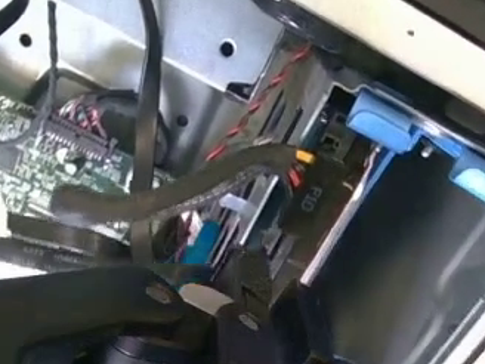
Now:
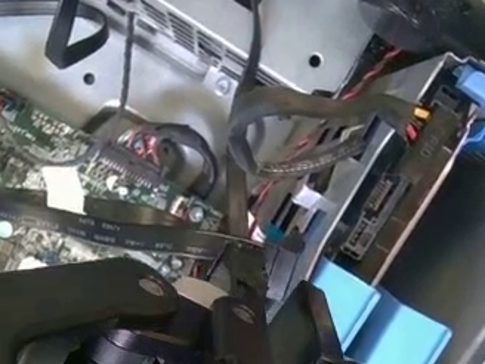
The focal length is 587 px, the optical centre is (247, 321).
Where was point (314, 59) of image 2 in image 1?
[226, 47]
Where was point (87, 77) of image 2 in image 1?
[24, 38]
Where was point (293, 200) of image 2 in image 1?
[221, 201]
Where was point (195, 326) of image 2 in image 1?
on the gripper
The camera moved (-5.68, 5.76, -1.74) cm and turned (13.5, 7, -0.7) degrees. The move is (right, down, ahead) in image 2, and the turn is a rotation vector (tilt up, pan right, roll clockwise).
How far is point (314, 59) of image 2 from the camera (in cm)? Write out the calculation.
Same point in image 1: (226, 47)
Lens distortion: small
With the camera's turn undone = (226, 47) rotated by (-13.5, -7, 0.7) degrees = (160, 199)
Parallax in x = 160 - 314 = -154 px
Pixels from centre = 160 - 247 = -87 px
Depth = (focal length * move right - pixels from centre * move ahead) / parallax = (587 * (-5.68) - (-87) * (-1.74)) / (-154) = (-3334.16 - 151.38) / (-154) = -3485.54 / (-154) = 22.6 cm
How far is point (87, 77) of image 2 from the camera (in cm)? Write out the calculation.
Same point in image 1: (24, 38)
Lens distortion: small
With the camera's turn undone = (24, 38) rotated by (-13.5, -7, 0.7) degrees = (-37, 181)
Parallax in x = -37 - 87 = -124 px
Pixels from centre = -37 - 247 = -284 px
Depth = (focal length * move right - pixels from centre * move ahead) / parallax = (587 * (-5.68) - (-284) * (-1.74)) / (-124) = (-3334.16 - 494.16) / (-124) = -3828.32 / (-124) = 30.9 cm
